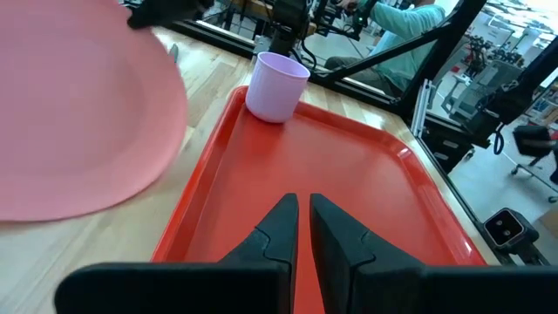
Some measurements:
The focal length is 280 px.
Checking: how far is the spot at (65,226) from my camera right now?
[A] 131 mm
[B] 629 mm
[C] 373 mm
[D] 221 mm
D
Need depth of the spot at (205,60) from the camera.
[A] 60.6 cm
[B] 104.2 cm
A
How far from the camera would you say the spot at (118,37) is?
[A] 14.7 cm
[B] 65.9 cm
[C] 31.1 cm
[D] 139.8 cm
C
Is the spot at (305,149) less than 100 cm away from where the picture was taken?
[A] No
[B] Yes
B
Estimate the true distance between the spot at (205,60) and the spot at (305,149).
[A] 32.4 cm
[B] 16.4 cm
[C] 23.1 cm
A
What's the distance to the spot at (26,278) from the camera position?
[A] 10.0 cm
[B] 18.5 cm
B
